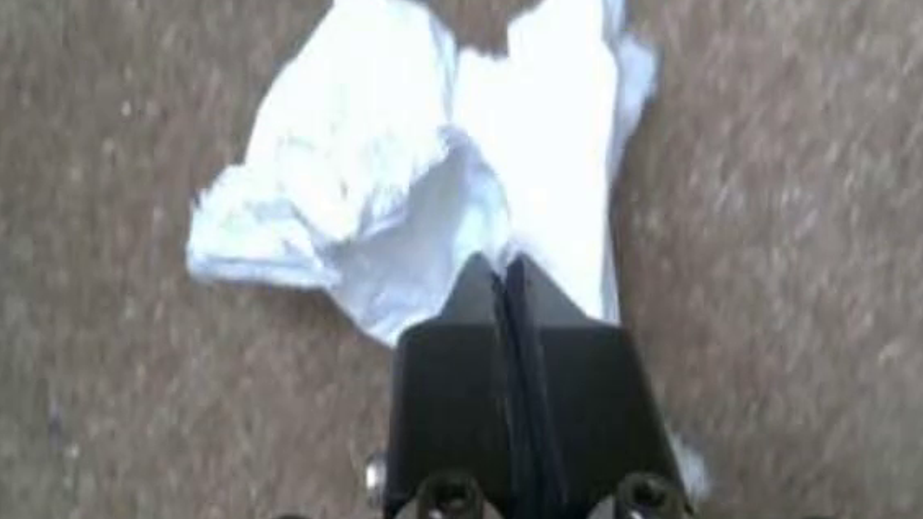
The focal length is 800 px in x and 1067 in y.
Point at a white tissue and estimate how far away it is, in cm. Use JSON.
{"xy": [405, 156], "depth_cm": 14.1}
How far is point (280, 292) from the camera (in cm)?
15.6
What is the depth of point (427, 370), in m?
0.11
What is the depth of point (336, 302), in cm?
15.6
